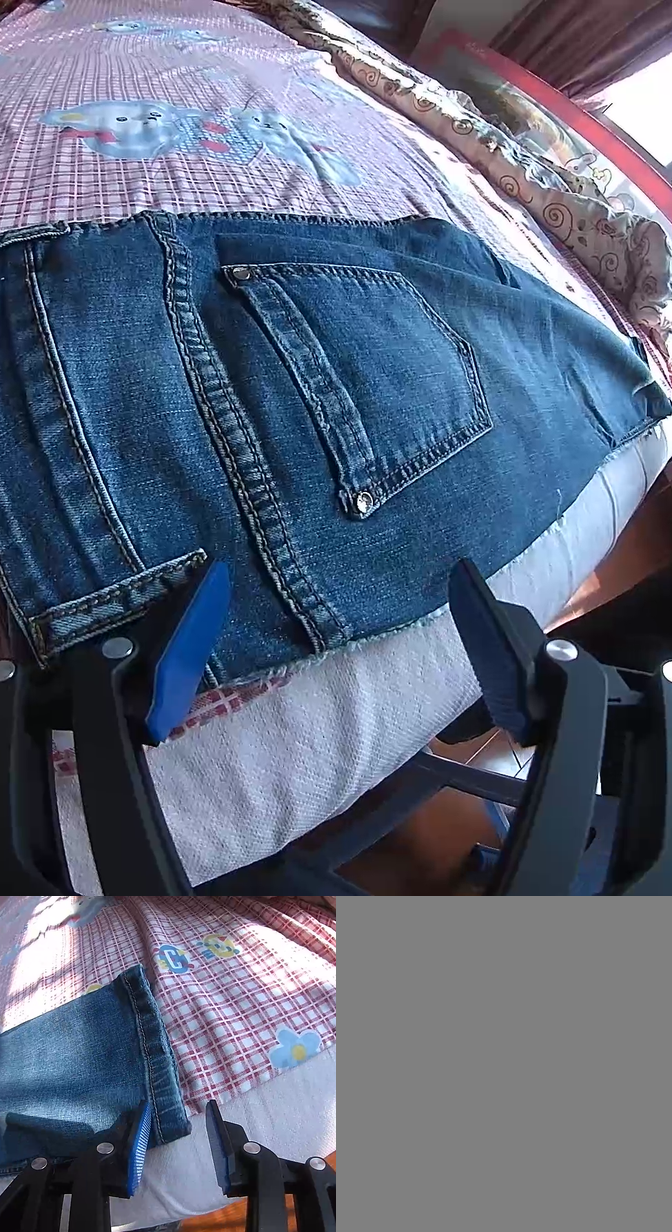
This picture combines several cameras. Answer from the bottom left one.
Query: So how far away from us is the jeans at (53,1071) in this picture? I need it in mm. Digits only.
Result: 188
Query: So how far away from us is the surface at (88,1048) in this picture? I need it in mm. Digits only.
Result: 184
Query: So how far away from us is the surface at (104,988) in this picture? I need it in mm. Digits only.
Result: 188
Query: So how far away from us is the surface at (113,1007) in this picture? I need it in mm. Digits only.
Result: 181
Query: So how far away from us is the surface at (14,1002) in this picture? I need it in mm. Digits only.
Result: 258
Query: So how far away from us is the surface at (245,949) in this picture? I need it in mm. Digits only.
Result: 180
